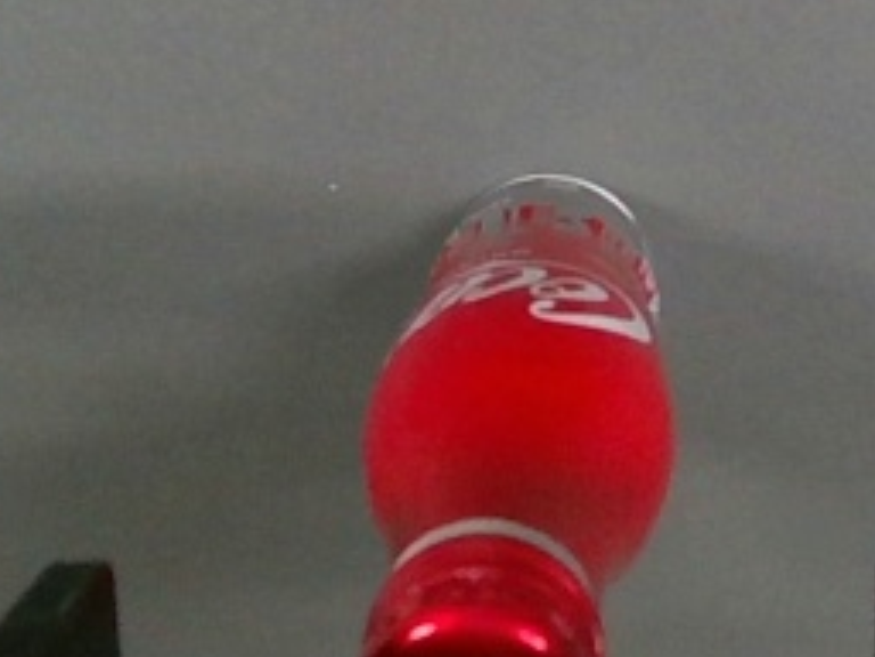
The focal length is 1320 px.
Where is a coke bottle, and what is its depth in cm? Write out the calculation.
Pixel: (524, 405)
Endpoints: (371, 491), (661, 502)
Size in the image = √((661 - 371)² + (502 - 491)²) = 290 px
True size ≈ 4.2 cm
Depth = focal length × true size / size in the image = 1320 × 4.2 / 290 = 19.1 cm
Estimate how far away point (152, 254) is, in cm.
32.4
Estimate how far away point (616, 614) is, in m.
0.340
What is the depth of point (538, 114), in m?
0.319
